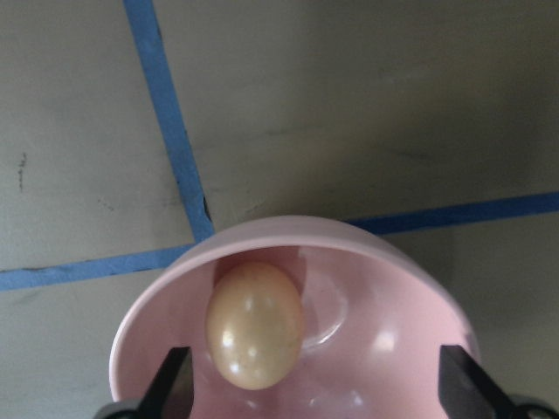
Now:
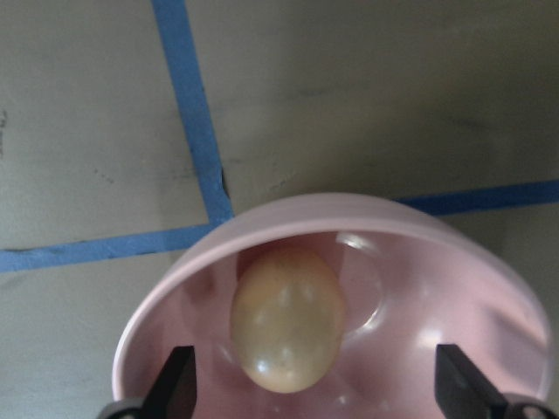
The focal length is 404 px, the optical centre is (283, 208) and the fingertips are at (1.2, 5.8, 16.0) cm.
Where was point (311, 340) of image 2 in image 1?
[274, 342]
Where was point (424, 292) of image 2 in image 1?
[378, 303]
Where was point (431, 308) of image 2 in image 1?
[384, 317]
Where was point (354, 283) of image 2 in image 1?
[319, 293]
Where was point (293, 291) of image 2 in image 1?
[258, 299]
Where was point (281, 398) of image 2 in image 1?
[253, 394]
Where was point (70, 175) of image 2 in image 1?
[77, 205]
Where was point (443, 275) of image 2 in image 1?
[389, 286]
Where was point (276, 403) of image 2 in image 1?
[250, 399]
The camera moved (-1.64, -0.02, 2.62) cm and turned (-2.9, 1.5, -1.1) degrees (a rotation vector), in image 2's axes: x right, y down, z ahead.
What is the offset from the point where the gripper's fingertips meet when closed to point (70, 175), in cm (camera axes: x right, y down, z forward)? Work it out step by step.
Same point in image 1: (77, 205)
Lens distortion: small
With the camera's turn undone = (77, 205) rotated by (2.9, -1.5, 1.1) degrees = (63, 180)
Parallax in x = 63 - 70 = -7 px, too small to triangulate
Estimated depth ≈ 14.9 cm
Right of the camera = (x - centre x) · depth / focal length = (70 - 283) · 14.9 / 404 = -7.9 cm
Down from the camera = (y - centre y) · depth / focal length = (175 - 208) · 14.9 / 404 = -1.2 cm
From the fingertips = (right, down, depth) - fingertips = (-7.9, -1.2, 14.9) - (1.2, 5.8, 16.0) = (-9.1, -7.0, -1.1) cm
If I closed now, would that point be between the fingertips? no
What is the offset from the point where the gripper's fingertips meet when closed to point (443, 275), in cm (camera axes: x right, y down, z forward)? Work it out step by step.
Same point in image 1: (389, 286)
Lens distortion: small
With the camera's turn undone = (389, 286) rotated by (2.9, -1.5, 1.1) degrees = (376, 266)
Parallax in x = 376 - 443 = -67 px
Pixels from centre = 376 - 283 = 93 px
Depth = (focal length · move right - pixels from centre · move ahead) / parallax = (404 · (-1.64) - 93 · 2.62) / (-67) = (-662.56 - 243.66) / (-67) = -906.22 / (-67) = 13.5 cm
Right of the camera = (x - centre x) · depth / focal length = (443 - 283) · 13.5 / 404 = 5.3 cm
Down from the camera = (y - centre y) · depth / focal length = (275 - 208) · 13.5 / 404 = 2.2 cm
From the fingertips = (right, down, depth) - fingertips = (5.3, 2.2, 13.5) - (1.2, 5.8, 16.0) = (4.1, -3.6, -2.5) cm
If I closed now, would that point be between the fingertips? no
